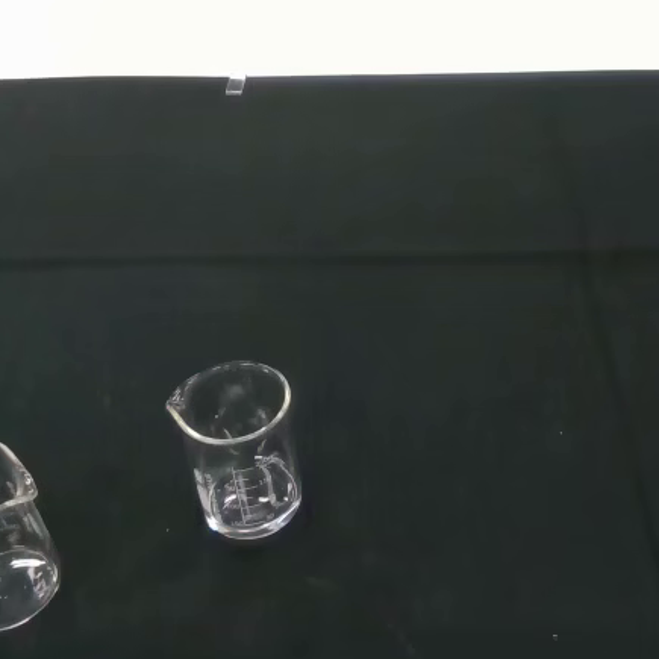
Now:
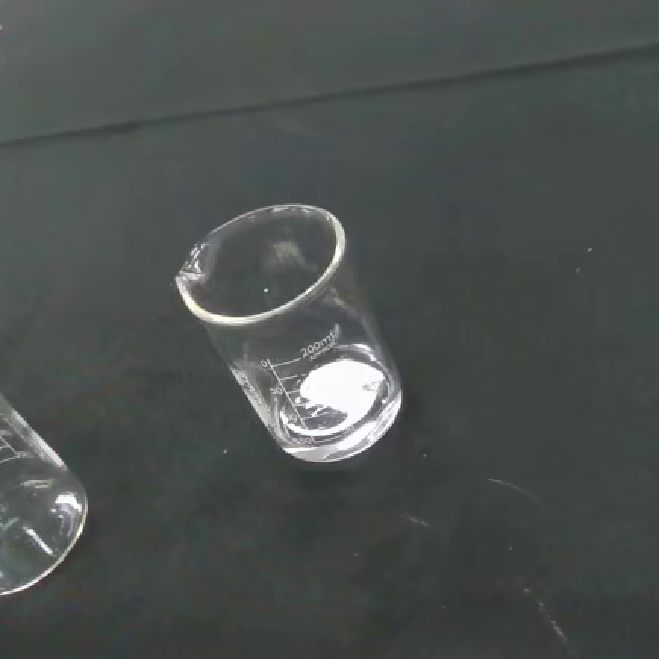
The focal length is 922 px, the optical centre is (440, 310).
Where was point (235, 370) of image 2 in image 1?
[198, 472]
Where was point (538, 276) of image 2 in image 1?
[395, 415]
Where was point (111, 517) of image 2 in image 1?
[82, 574]
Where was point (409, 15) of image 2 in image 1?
[293, 199]
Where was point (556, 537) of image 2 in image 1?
[408, 592]
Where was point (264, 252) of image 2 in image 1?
[221, 390]
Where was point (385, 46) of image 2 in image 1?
[275, 222]
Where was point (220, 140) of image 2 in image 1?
[142, 283]
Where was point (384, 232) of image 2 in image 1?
[281, 372]
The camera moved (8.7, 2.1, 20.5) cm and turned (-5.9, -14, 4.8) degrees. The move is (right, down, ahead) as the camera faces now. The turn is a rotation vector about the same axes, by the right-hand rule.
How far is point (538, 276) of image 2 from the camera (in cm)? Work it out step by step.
Same point in image 1: (395, 415)
Lens distortion: small
Corrected for the turn = (395, 415) rotated by (5.9, 14, -4.8) degrees = (627, 314)
Shift in x = 627 - 538 = 89 px
Pixels from centre = 627 - 440 = 187 px
Depth = (focal length × move right - pixels from centre × move ahead) / shift = (922 × 8.7 - 187 × 20.5) / 89 = (8021.4 - 3833.5) / 89 = 4187.9 / 89 = 47.1 cm
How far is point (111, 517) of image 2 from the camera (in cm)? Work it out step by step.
Same point in image 1: (82, 574)
Lens distortion: small
Corrected for the turn = (82, 574) rotated by (5.9, 14, -4.8) degrees = (346, 479)
Shift in x = 346 - 111 = 235 px
Pixels from centre = 346 - 440 = -94 px
Depth = (focal length × move right - pixels from centre × move ahead) / shift = (922 × 8.7 - (-94) × 20.5) / 235 = (8021.4 - (-1927)) / 235 = 9948.4 / 235 = 42.3 cm
